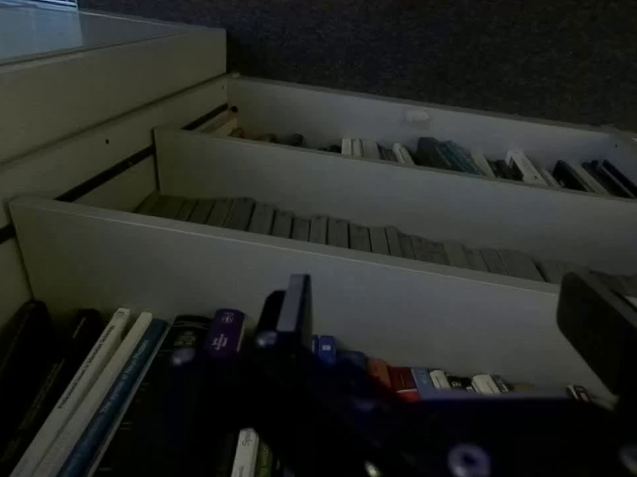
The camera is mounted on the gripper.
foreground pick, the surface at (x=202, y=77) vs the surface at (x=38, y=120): The surface at (x=38, y=120)
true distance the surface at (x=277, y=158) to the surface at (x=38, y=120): 37.7 cm
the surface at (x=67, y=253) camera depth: 59.3 cm
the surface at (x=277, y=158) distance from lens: 86.0 cm
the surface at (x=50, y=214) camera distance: 57.1 cm
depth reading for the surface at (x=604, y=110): 113.3 cm
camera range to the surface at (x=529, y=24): 108.3 cm
